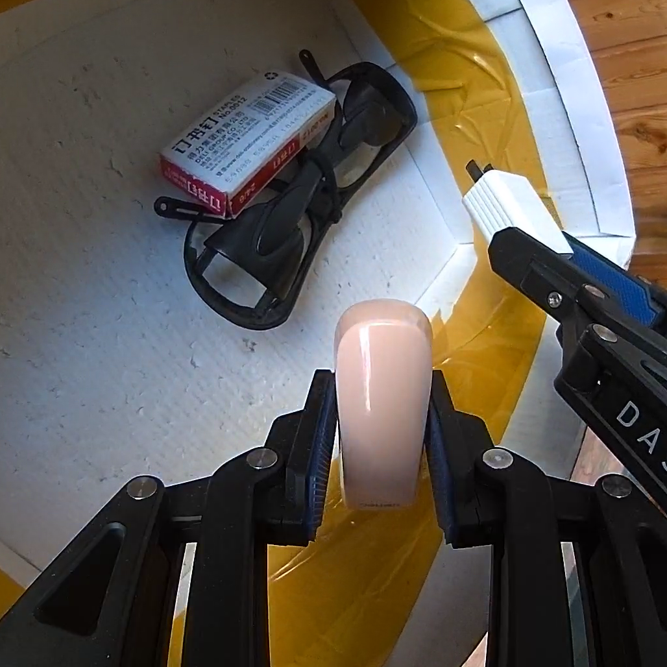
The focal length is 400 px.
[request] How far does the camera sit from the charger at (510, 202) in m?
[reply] 0.147 m
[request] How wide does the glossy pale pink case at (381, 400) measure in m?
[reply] 0.022 m
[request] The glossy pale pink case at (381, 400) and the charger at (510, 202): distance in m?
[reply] 0.095 m
